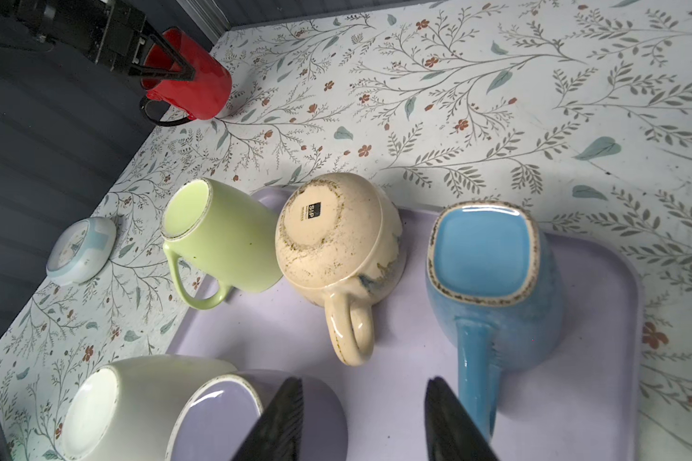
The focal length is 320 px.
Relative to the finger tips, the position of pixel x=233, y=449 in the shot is lower.
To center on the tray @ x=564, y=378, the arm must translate right.
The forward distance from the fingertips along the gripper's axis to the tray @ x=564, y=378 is 7 centimetres.
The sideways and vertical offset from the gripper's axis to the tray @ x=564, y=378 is 13 centimetres right and 9 centimetres down.
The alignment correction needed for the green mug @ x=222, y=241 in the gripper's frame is 12 centimetres left and 5 centimetres down.
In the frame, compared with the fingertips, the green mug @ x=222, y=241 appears higher.
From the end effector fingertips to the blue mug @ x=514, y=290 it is 8 centimetres.
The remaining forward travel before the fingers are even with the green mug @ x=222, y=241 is 17 centimetres.
